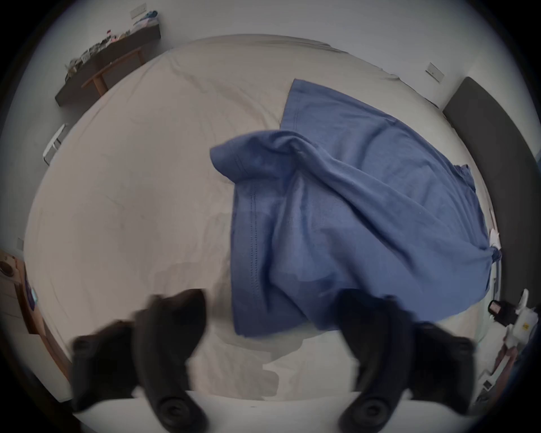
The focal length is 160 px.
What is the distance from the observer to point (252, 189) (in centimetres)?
14.3

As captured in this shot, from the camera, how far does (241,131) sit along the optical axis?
0.164 metres

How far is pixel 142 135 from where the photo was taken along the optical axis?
158 mm

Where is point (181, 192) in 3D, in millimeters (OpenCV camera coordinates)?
(-81, -22, 130)

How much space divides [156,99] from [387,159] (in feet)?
1.325

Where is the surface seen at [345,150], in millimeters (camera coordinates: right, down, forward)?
(90, -81, 169)

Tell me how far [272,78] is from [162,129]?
222mm

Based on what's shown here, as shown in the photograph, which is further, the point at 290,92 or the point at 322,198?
the point at 290,92

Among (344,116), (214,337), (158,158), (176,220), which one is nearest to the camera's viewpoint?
(214,337)

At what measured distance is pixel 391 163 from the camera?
17.5cm

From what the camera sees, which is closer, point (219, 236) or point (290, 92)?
point (219, 236)

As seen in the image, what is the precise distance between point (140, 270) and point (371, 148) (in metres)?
0.294

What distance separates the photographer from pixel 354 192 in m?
0.163

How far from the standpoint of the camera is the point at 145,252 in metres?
0.107

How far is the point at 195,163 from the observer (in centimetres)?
14.3

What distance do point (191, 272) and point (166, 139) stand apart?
16.2cm

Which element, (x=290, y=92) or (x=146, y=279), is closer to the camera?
(x=146, y=279)

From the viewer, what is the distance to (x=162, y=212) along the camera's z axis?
4.80 inches

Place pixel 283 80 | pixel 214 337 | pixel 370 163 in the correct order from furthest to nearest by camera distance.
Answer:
pixel 283 80 → pixel 370 163 → pixel 214 337

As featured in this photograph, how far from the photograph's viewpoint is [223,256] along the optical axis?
114 millimetres

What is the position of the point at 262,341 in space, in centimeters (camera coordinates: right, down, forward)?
(-0.6, 9.1, 9.4)

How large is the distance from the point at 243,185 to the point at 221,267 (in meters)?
0.072

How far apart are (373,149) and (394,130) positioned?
125 mm
